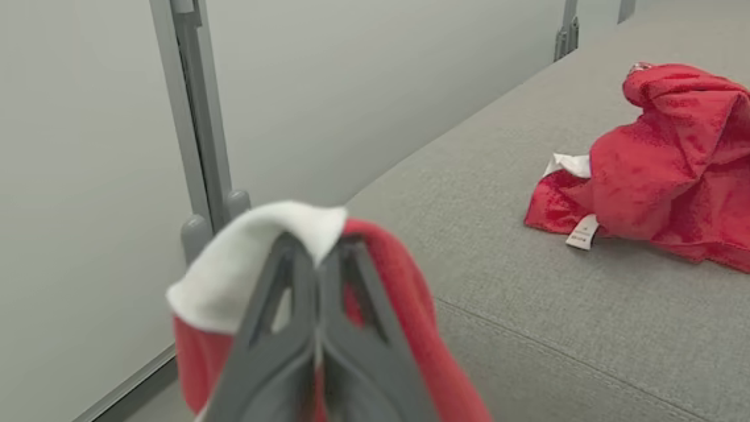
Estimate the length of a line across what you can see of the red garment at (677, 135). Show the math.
Actual span ≈ 13.1 cm
Endpoints: (654, 244), (692, 67)
Span in pixels = √((692 − 654)² + (244 − 67)²) = 181 px
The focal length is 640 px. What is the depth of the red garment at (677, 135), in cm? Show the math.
Depth = focal length × actual span ÷ span in pixels = 640 × 13.1 ÷ 181 = 46.3 cm
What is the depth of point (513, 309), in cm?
48.1
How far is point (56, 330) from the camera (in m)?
0.713
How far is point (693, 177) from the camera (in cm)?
42.5
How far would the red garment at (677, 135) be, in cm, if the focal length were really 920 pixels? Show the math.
Depth = focal length × actual span ÷ span in pixels = 920 × 13.1 ÷ 181 = 66.6 cm
